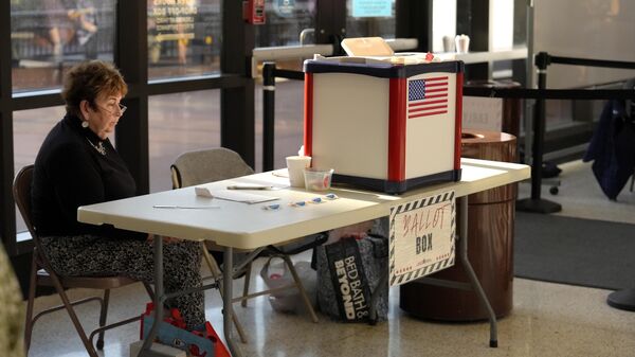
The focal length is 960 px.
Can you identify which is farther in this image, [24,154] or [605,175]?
[605,175]

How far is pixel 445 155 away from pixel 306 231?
0.87 meters

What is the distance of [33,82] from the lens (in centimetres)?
457

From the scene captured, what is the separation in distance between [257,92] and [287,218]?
347 centimetres

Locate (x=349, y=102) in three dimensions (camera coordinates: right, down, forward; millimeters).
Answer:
(112, -264, 3312)

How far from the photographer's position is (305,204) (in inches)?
121

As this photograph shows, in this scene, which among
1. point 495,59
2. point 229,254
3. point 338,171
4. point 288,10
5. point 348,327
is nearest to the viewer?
point 229,254

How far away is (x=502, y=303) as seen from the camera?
14.2 feet

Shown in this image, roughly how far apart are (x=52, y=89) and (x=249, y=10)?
1.42 m

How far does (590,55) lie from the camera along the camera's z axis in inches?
295

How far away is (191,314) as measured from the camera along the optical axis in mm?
3271

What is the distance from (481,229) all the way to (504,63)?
418 centimetres

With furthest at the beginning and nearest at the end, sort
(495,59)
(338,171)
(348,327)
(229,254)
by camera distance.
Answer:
(495,59), (348,327), (338,171), (229,254)

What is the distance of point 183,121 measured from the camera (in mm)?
5676

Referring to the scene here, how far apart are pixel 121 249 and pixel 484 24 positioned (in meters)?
4.98

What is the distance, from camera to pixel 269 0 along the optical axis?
19.6 ft

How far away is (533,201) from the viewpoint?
22.2ft

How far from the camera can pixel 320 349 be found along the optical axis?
3922 millimetres

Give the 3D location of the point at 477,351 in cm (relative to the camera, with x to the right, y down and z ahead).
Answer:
(66, 71, 392)

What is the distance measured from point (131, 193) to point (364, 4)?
3.55m

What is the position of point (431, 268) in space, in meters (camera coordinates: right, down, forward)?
(0.43, 0.34, 3.64)

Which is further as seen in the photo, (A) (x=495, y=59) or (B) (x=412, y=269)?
(A) (x=495, y=59)

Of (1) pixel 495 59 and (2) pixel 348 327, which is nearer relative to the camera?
(2) pixel 348 327
